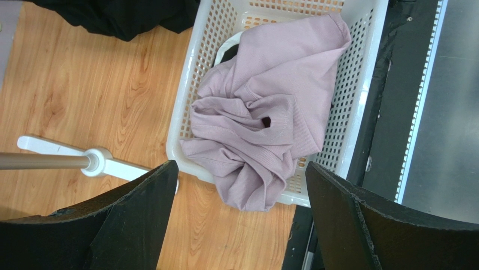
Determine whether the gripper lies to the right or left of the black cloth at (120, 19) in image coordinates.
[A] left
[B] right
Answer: B
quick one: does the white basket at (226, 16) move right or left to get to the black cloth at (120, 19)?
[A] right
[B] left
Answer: B
